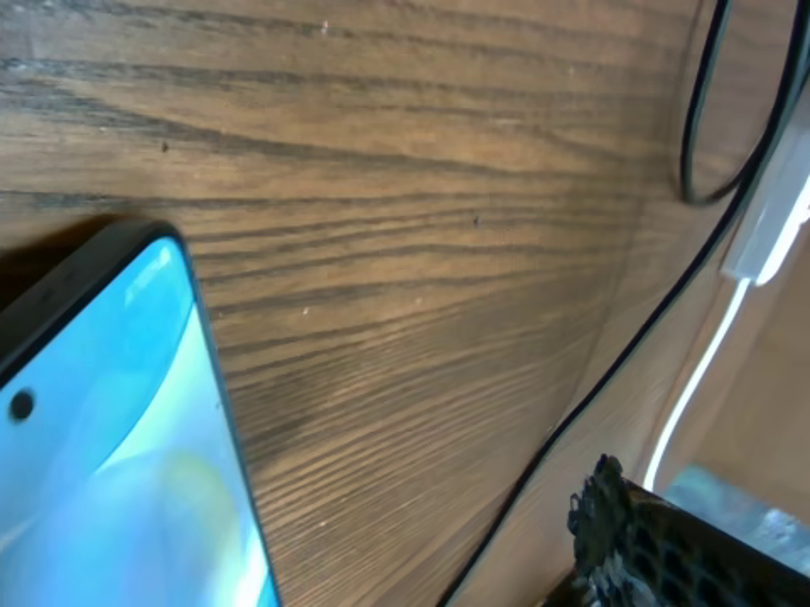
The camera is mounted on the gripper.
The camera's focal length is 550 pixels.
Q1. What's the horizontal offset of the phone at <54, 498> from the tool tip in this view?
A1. 35 mm left

